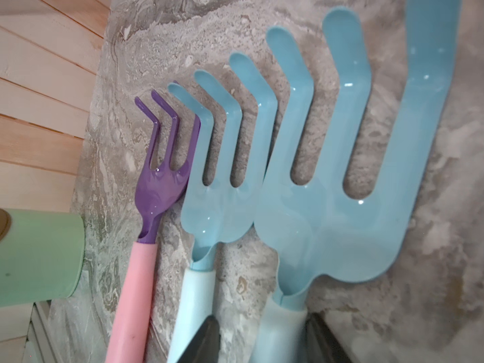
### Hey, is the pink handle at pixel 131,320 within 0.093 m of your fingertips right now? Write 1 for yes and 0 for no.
0

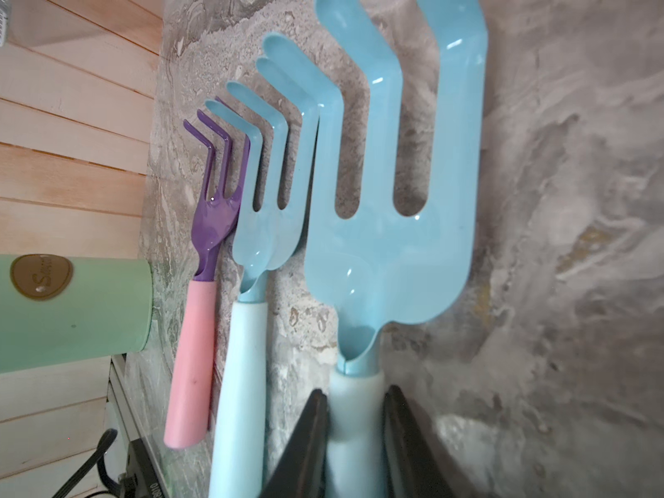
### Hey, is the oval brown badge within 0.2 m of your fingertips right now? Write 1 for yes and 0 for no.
0

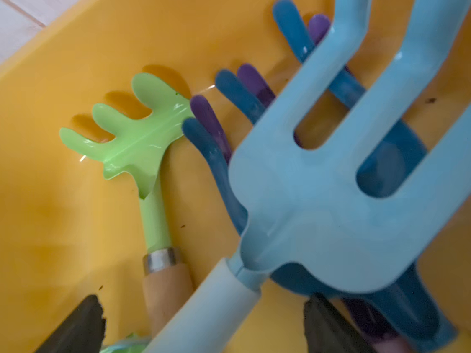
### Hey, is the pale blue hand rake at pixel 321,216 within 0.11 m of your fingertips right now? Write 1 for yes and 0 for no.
1

